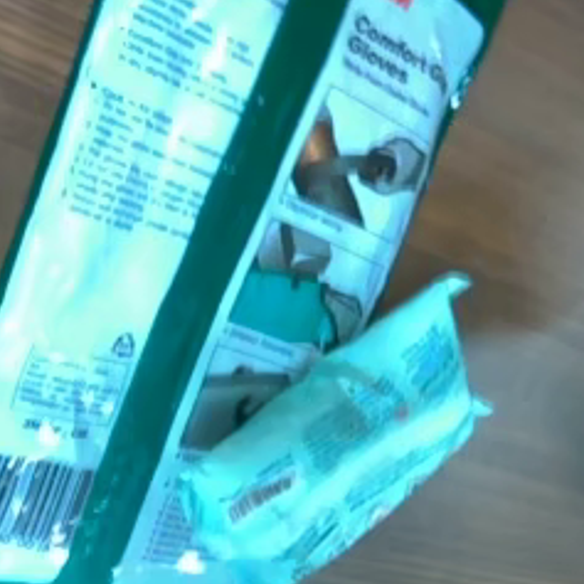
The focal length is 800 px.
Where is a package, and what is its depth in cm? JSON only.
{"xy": [296, 13], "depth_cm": 25.7}
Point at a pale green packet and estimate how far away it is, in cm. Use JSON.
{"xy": [341, 447], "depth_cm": 27.3}
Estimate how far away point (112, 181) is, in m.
0.246
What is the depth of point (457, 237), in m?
0.320
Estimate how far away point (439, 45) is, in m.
0.282
